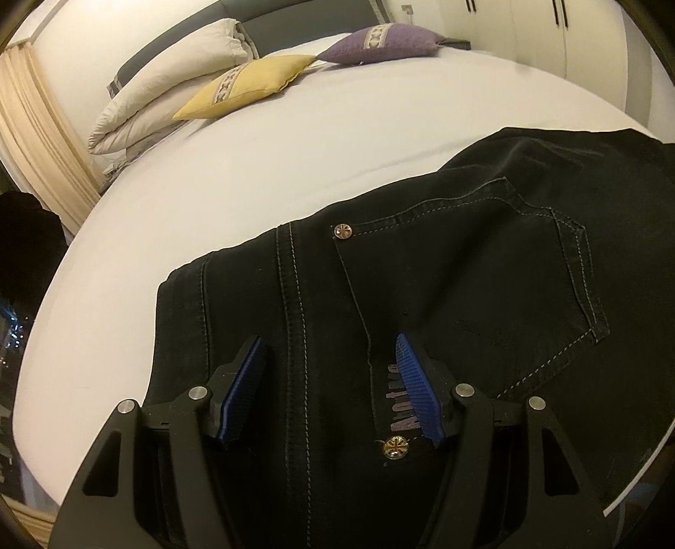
Is the spot at (432, 126) located more distant from the camera compared to the spot at (476, 326)?
Answer:
yes
Is the spot at (473, 220) located more distant from the camera compared to the spot at (441, 105)?
Answer:
no
Is the spot at (434, 291) located more distant from the camera compared to the spot at (125, 269)?
Answer:
no
Tell me the distance from the viewpoint to the spot at (152, 137). Reply in plain English.
Answer:
About 106cm from the camera.
How far is the spot at (476, 326) to the spot at (441, 105)? Reply in plain English.
Answer:
It's about 35cm.
I'm wondering how far the spot at (432, 126) is from the spot at (125, 269). Reply in plain English.
Answer:
Looks like 44cm.
